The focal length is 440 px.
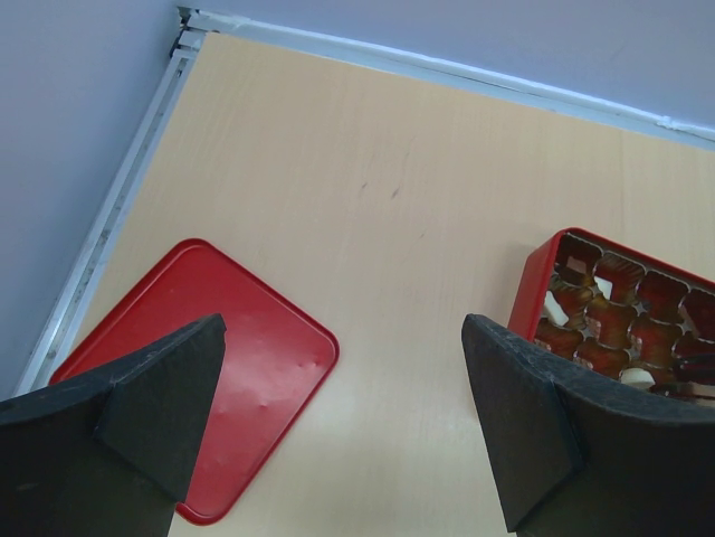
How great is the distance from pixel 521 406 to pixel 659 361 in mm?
381

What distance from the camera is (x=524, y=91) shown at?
52.6 centimetres

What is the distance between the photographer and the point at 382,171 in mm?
461

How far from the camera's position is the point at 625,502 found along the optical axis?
0.063 metres

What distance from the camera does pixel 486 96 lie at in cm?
50.8

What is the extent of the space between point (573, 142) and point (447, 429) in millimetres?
354

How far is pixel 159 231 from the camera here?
417 millimetres

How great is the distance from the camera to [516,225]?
1.496 feet

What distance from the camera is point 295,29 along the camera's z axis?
0.525 m

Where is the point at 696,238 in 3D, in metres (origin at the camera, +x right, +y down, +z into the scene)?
(0.369, -0.039, 0.475)

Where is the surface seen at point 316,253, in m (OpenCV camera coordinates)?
(-0.043, -0.021, 0.424)

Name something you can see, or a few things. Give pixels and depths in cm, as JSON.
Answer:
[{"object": "red lid", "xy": [259, 358], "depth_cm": 38.5}]

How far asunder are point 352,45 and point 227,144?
202 millimetres

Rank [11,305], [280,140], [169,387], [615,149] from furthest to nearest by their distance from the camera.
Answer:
[615,149] > [280,140] > [11,305] > [169,387]

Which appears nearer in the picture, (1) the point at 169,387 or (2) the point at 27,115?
(1) the point at 169,387

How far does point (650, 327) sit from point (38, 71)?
0.582 m

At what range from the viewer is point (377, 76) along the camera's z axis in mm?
502

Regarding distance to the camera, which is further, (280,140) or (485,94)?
(485,94)
